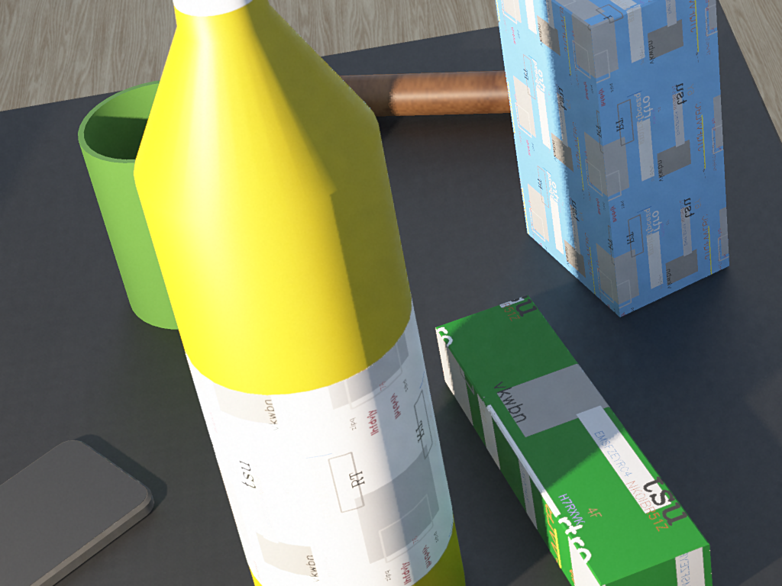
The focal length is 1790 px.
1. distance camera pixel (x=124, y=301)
About 966mm
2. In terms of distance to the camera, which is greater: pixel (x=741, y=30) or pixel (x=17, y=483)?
Pixel (x=741, y=30)
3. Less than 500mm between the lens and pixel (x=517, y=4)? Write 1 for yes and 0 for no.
0
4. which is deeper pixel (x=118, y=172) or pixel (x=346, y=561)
Pixel (x=118, y=172)
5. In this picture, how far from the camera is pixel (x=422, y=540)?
About 711mm
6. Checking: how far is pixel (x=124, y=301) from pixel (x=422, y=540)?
About 314mm
